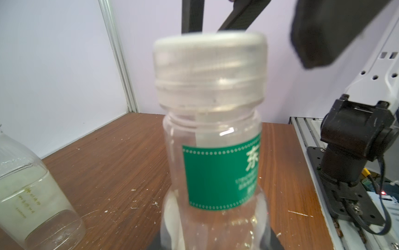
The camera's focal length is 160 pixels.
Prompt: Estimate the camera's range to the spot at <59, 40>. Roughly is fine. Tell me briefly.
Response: Approximately 52 cm.

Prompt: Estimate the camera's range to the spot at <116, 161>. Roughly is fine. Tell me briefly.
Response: Approximately 42 cm.

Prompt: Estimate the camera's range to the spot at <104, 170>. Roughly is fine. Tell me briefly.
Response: Approximately 39 cm.

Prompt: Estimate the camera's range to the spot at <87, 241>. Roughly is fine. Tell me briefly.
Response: Approximately 24 cm.

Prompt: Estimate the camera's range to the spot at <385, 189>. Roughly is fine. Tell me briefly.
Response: Approximately 28 cm.

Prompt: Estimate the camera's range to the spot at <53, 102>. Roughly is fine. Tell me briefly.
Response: Approximately 51 cm.

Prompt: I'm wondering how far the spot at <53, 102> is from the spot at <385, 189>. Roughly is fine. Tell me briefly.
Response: roughly 86 cm

